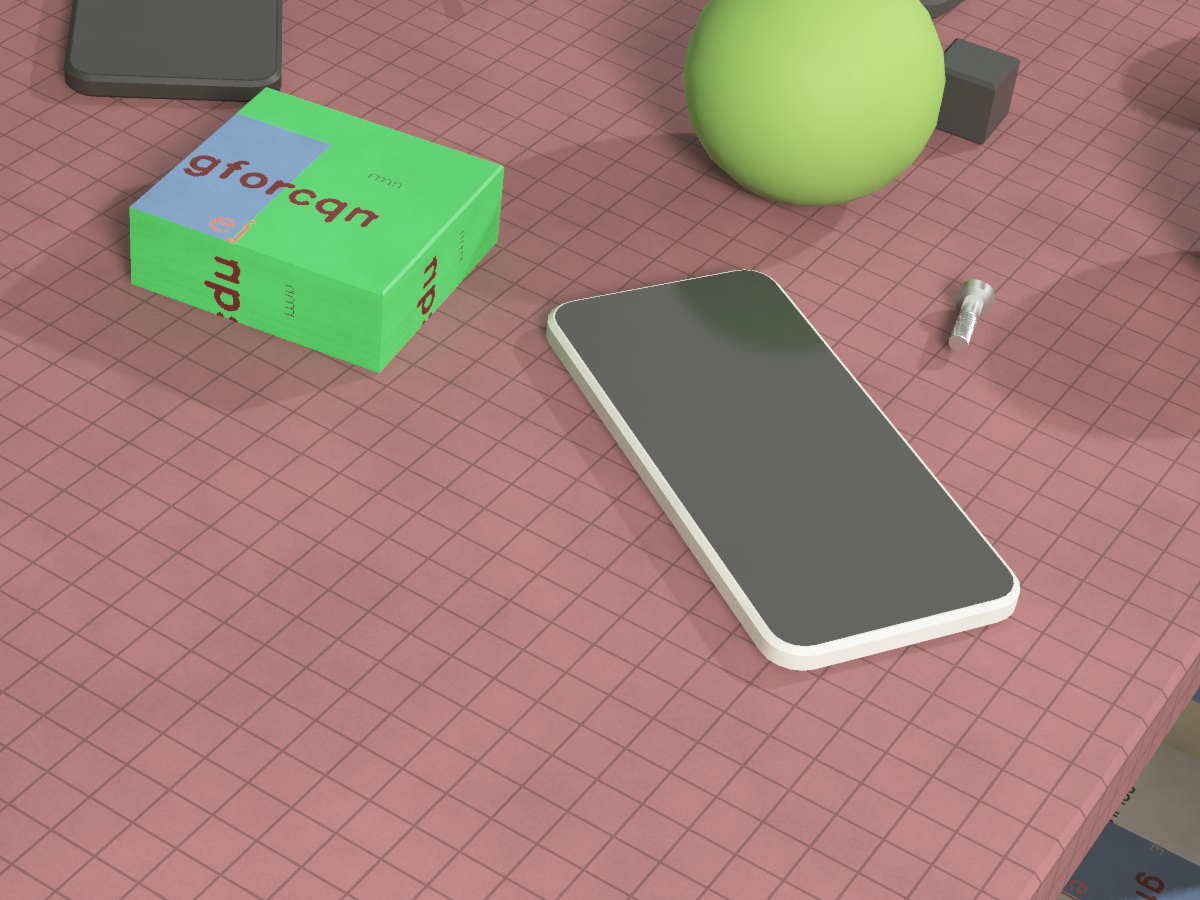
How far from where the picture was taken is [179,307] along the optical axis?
72.5cm

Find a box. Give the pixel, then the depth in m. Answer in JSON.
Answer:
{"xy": [317, 227], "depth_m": 0.713}

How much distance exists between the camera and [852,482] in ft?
2.233

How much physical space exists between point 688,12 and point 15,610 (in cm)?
37.0

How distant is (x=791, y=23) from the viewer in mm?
749

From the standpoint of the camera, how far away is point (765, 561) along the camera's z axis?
0.652m

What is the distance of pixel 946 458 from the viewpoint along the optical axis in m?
0.706

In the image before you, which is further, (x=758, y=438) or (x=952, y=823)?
(x=758, y=438)

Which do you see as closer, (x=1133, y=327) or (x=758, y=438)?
(x=758, y=438)

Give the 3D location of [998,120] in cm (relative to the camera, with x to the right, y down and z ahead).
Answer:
(13.3, -11.0, 84.2)

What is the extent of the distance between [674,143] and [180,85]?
15.9 cm

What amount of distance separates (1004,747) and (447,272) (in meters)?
0.221

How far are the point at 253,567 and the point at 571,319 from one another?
0.133m

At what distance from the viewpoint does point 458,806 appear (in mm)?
587

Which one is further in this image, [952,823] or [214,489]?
[214,489]

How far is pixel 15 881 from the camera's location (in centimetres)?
55.8

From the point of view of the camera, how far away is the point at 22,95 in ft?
2.634

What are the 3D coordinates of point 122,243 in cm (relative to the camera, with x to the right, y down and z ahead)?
(-14.1, -6.1, 74.6)

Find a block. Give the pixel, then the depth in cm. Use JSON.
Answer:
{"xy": [975, 90], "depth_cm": 82.5}
